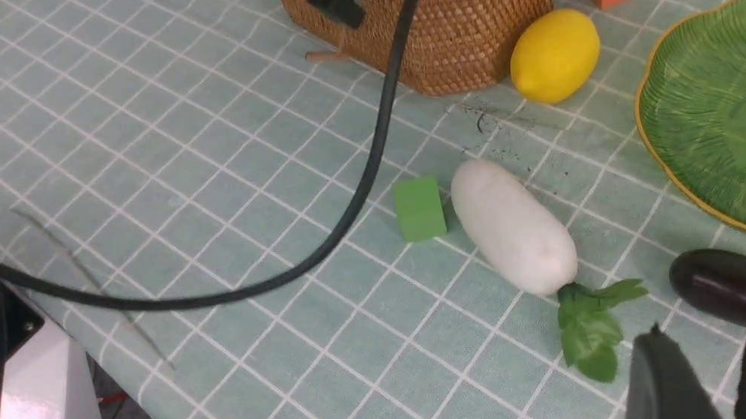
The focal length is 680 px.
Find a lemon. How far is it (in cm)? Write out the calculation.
Position in the image: (555, 55)
Opposite edges: (519, 92), (590, 20)
Apparent span = √((590 - 519)² + (92 - 20)²) = 101 px
True span ≈ 8.1 cm
Distance from the camera = focal length × true span / apparent span = 680 × 8.1 / 101 = 54.5 cm
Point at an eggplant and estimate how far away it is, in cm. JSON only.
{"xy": [732, 287], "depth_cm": 44.1}
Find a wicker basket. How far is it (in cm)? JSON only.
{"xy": [475, 15], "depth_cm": 53.6}
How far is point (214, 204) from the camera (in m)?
0.587
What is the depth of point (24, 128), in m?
0.675
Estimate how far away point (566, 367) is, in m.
0.463
